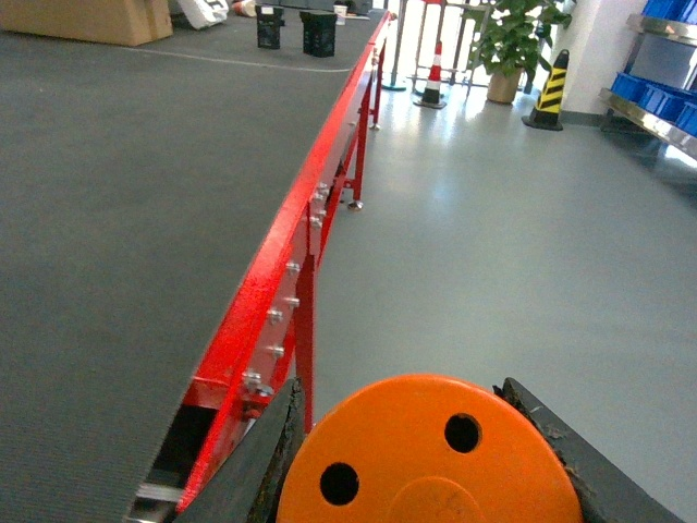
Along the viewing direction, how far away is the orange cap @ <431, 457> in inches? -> 2.6
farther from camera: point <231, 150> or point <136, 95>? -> point <136, 95>
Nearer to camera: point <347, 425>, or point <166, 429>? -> point <347, 425>
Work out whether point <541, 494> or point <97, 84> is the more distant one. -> point <97, 84>
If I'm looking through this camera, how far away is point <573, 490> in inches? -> 2.8
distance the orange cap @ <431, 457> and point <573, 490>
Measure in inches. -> 1.0
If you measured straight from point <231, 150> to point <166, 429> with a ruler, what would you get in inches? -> 22.9
